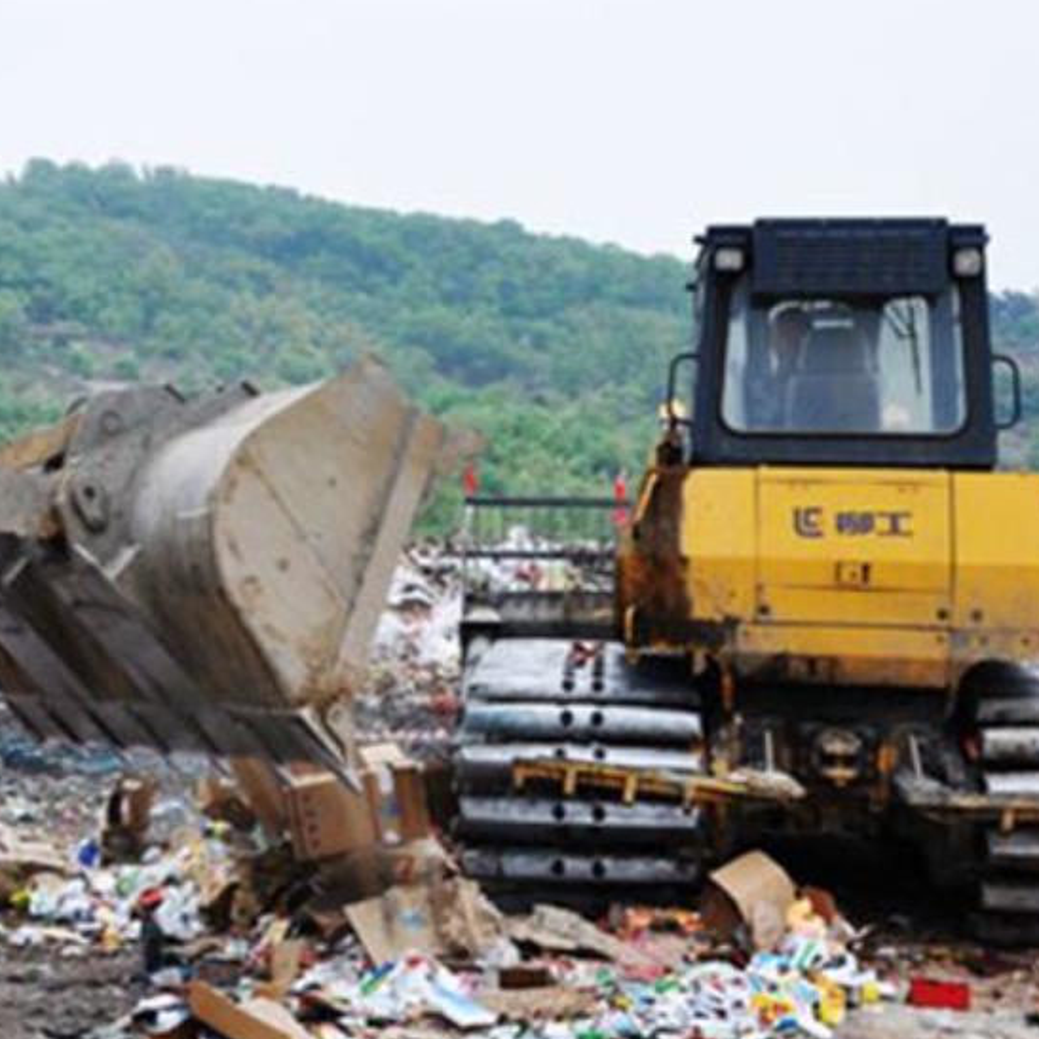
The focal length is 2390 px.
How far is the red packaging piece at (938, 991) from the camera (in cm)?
740.6
